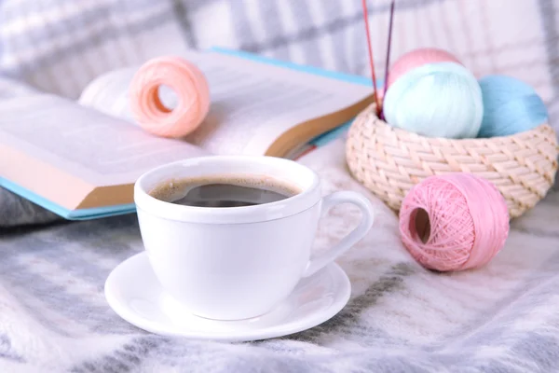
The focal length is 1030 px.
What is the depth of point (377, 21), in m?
1.003
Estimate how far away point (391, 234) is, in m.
0.705
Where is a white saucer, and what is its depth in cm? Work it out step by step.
Pixel: (177, 321)
Edge pixels: (108, 302), (341, 308)
Size in the image = √((341 - 108)² + (308 - 302)²) = 233 px
Actual size ≈ 13.4 cm
Depth = focal length × actual size / size in the image = 1030 × 13.4 / 233 = 59.2 cm
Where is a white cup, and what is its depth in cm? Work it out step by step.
Pixel: (238, 238)
Edge pixels: (145, 247), (371, 223)
Size in the image = √((371 - 145)² + (247 - 223)²) = 227 px
Actual size ≈ 12.5 cm
Depth = focal length × actual size / size in the image = 1030 × 12.5 / 227 = 56.7 cm
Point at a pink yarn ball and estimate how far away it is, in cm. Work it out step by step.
Pixel: (454, 222)
Edge pixels: (400, 226), (508, 217)
Size in the image = √((508 - 400)² + (226 - 217)²) = 108 px
Actual size ≈ 6.9 cm
Depth = focal length × actual size / size in the image = 1030 × 6.9 / 108 = 65.8 cm
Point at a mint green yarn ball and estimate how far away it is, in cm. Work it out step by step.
Pixel: (436, 102)
Edge pixels: (384, 100), (483, 103)
Size in the image = √((483 - 384)² + (103 - 100)²) = 99 px
Actual size ≈ 6.8 cm
Depth = focal length × actual size / size in the image = 1030 × 6.8 / 99 = 70.7 cm
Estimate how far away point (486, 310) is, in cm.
62.9
